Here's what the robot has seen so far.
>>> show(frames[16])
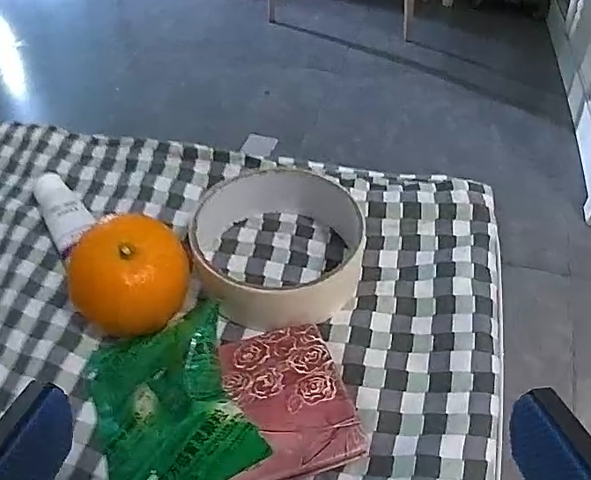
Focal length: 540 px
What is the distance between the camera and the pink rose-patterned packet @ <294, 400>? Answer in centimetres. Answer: 21.3cm
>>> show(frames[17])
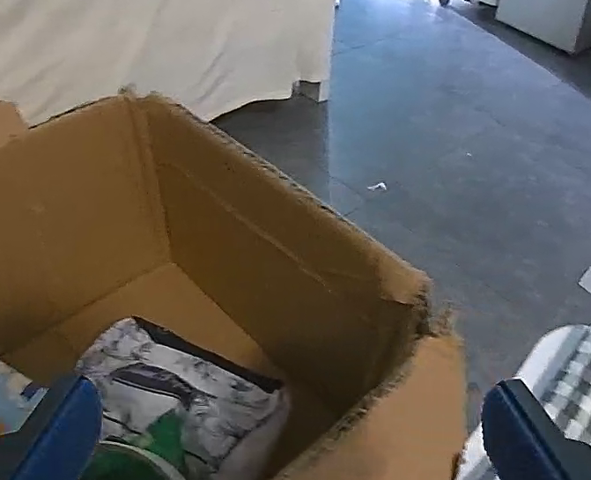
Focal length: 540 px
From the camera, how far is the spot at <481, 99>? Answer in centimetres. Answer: 163.4cm
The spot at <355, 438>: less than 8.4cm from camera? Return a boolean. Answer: false
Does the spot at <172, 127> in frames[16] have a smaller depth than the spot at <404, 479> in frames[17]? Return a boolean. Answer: false
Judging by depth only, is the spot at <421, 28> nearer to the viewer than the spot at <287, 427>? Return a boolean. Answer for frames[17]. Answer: false
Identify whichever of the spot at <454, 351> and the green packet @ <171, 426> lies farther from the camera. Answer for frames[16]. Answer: the spot at <454, 351>
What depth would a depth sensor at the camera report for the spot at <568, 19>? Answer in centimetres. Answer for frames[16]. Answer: 146.8cm
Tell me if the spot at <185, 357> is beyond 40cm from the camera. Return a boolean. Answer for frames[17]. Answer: false
